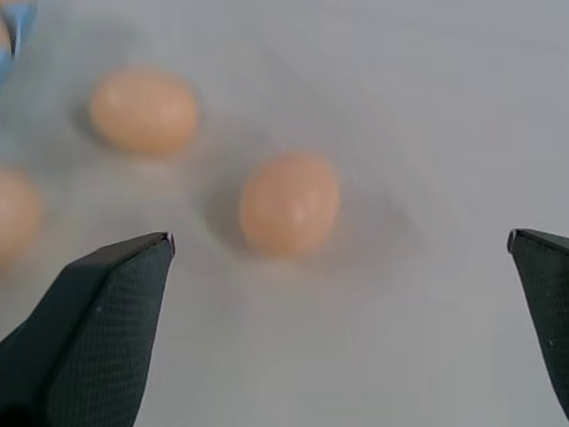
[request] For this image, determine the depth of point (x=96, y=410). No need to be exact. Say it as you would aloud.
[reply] Seven centimetres.
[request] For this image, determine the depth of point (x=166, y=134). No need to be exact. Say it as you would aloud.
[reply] Twenty-two centimetres.
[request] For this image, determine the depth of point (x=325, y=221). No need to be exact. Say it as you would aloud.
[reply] Twenty centimetres.
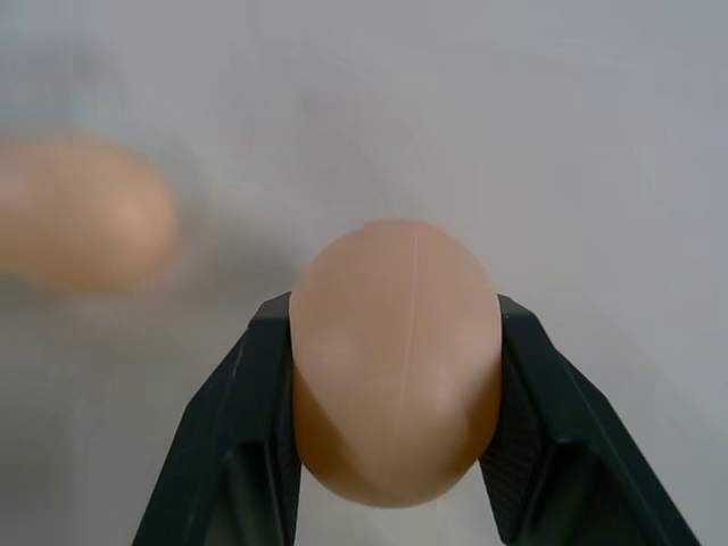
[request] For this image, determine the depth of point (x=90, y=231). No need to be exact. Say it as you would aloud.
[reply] Eleven centimetres.
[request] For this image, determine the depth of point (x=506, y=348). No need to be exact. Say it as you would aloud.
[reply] Seven centimetres.
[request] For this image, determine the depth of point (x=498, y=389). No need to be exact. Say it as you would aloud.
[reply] Seven centimetres.
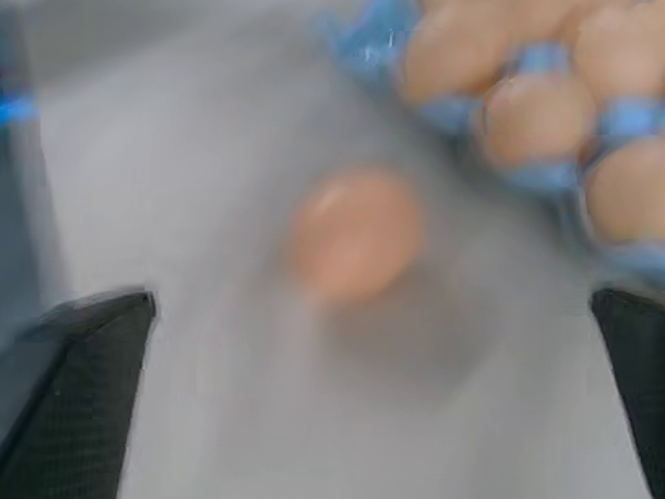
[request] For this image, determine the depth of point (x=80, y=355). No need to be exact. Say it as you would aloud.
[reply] Seven centimetres.
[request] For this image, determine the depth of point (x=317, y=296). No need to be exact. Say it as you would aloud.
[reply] Twenty centimetres.
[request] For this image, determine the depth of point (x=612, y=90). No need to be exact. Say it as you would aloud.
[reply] Twenty-three centimetres.
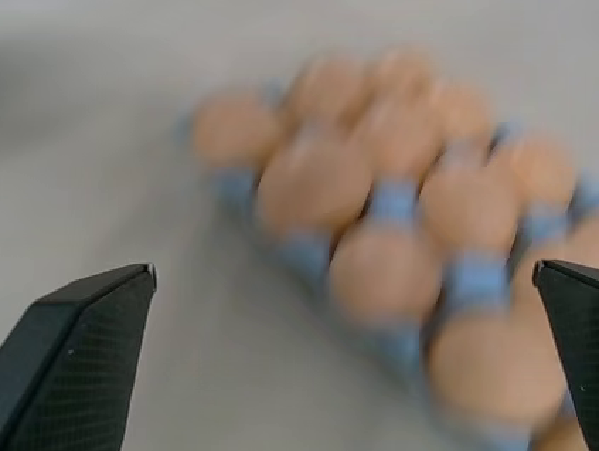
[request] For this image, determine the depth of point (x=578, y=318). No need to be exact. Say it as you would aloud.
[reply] Nine centimetres.
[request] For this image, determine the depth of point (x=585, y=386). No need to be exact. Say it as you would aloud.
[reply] Eight centimetres.
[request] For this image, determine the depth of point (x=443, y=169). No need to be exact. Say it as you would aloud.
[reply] Twenty-four centimetres.
